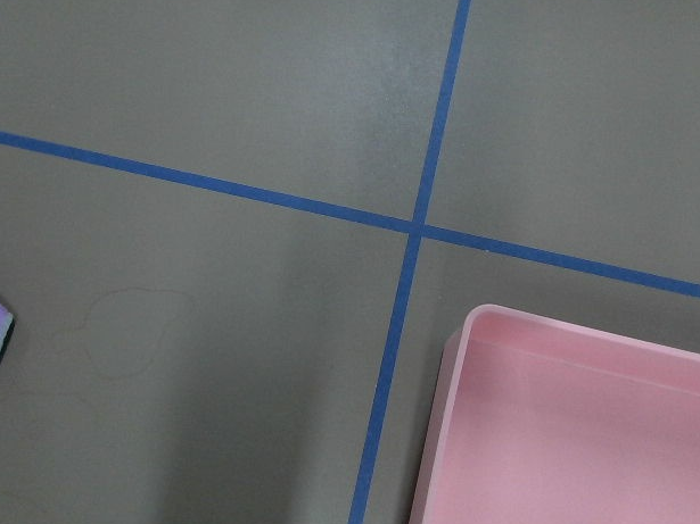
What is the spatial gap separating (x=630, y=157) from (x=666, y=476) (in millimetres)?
245

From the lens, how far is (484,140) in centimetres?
43.0

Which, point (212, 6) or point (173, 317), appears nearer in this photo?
point (173, 317)

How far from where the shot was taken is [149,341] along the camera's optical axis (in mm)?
395

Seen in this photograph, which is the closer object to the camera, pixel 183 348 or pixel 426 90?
pixel 183 348

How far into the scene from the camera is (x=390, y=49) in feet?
1.460

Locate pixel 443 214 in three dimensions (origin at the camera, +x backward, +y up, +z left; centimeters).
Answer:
(-41.7, 3.8, -7.4)

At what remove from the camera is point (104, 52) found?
0.441 metres

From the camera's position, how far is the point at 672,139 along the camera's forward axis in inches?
16.99

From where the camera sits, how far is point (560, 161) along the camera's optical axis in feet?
1.400

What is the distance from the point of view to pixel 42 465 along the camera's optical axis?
377 mm

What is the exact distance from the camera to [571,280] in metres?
0.407

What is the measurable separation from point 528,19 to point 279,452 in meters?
0.410

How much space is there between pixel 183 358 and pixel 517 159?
304 millimetres

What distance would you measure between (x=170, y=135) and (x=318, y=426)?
0.259 m

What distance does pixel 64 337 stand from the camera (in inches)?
15.53

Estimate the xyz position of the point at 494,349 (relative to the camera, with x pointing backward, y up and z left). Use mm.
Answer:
(-394, -65, -108)

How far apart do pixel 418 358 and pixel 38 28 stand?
42.1 cm

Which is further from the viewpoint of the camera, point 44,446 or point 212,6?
point 212,6

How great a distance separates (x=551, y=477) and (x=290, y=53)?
0.388 metres

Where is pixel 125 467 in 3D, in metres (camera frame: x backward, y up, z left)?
(-0.377, -0.147, 0.160)
